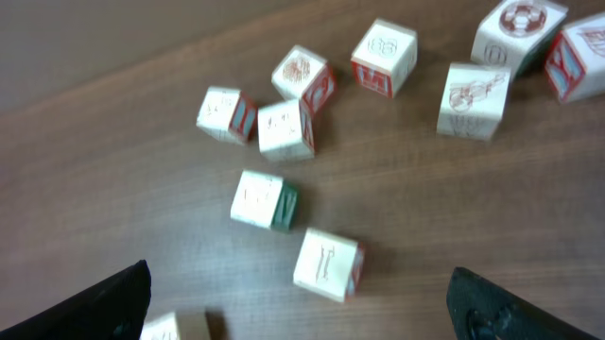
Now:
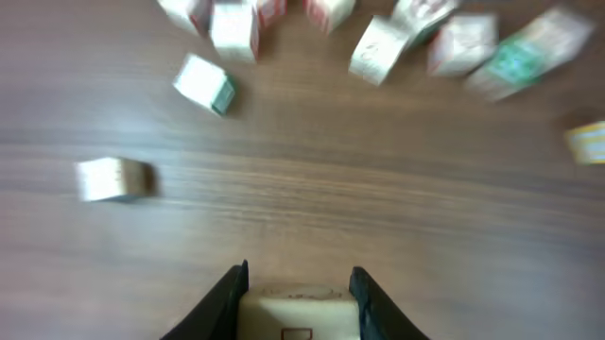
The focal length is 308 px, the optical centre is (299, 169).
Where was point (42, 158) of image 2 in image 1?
hidden
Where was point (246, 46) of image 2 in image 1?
[298, 141]
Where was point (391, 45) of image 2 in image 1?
[491, 81]
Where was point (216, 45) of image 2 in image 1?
[263, 150]
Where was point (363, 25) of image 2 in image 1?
[439, 75]
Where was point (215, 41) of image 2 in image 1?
[260, 146]
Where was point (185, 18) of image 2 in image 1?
[225, 131]
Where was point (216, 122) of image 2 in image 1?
[280, 240]
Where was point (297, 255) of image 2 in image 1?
out of view
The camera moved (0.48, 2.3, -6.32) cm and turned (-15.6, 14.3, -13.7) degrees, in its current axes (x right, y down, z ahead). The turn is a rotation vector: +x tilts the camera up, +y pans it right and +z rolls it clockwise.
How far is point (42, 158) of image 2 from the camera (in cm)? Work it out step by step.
Same point in image 1: hidden, so can't triangulate
Depth ≈ 27.2 cm
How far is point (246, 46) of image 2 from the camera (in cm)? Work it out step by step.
Same point in image 1: (298, 141)
Lens distortion: small
With the camera's turn undone = (298, 141) rotated by (15.6, -14.3, 13.7) degrees = (235, 41)
Shift in x = 235 − 246 = -11 px
Pixels from centre = 235 − 299 = -64 px
Depth = (focal length × move right − pixels from centre × move ahead) ÷ shift = (308 × 0.48 − (-64) × (-6.32)) ÷ (-11) = (147.84 − 404.48) ÷ (-11) = -256.64 ÷ (-11) = 23.3 cm
